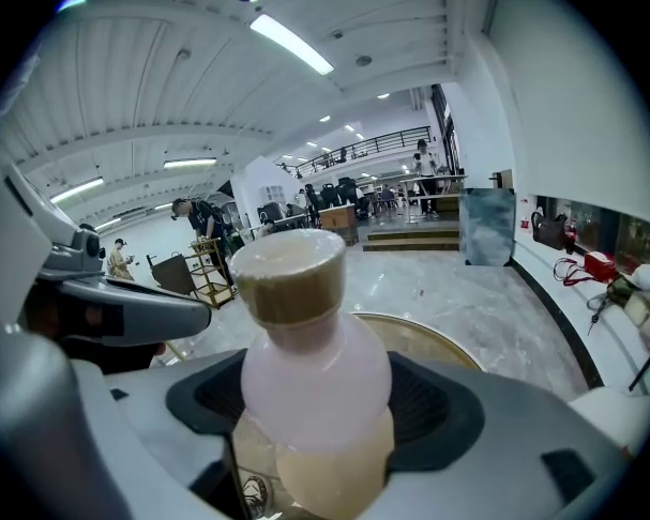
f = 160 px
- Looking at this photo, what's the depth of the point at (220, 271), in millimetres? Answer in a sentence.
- In camera coordinates, the point at (220, 271) has a depth of 1727 millimetres.
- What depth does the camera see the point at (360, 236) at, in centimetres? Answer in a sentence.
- The point at (360, 236) has a depth from the camera of 315.6 centimetres.
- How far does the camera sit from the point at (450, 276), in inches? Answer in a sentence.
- From where the picture was taken, the point at (450, 276) is about 51.0 inches away.
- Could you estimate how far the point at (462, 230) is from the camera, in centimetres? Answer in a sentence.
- The z-distance from the camera to the point at (462, 230) is 159.0 centimetres.
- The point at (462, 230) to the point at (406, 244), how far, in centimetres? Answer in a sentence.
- As the crow flies, the point at (462, 230) to the point at (406, 244) is 75.4 centimetres.
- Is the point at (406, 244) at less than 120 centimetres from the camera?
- No
